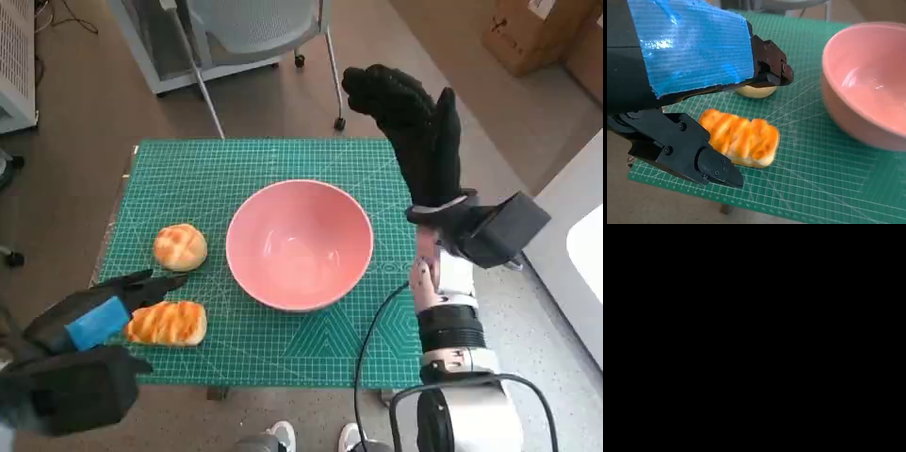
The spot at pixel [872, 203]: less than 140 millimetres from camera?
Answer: nope
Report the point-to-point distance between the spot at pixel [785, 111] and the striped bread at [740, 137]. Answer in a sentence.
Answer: The vector from the spot at pixel [785, 111] to the striped bread at [740, 137] has a length of 101 millimetres.
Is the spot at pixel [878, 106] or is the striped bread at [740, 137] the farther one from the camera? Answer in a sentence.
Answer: Given the spot at pixel [878, 106] and the striped bread at [740, 137], the farther one from the lens is the spot at pixel [878, 106].
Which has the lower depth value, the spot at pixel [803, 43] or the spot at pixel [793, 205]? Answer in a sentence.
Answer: Measured from the camera, the closer of the spot at pixel [803, 43] and the spot at pixel [793, 205] is the spot at pixel [793, 205].
